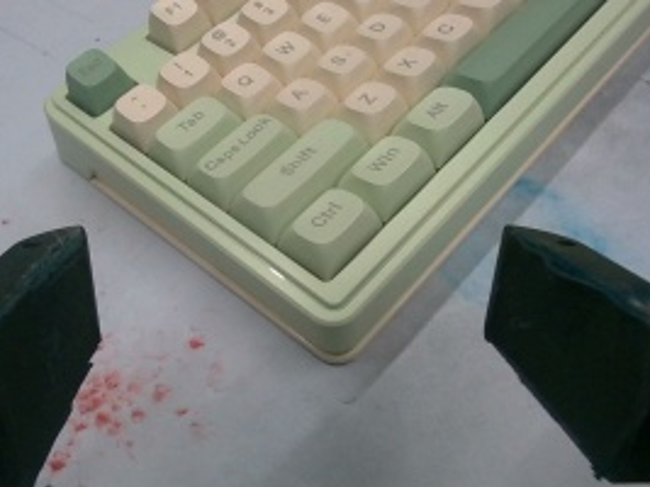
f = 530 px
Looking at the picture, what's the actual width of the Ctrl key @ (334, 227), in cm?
Probably around 2 cm.
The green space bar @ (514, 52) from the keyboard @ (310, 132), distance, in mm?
Looks like 65 mm.
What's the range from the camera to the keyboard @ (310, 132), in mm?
Around 152 mm.
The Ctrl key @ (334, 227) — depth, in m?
About 0.13 m from the camera.
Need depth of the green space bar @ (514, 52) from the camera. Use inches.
Maybe 6 in.
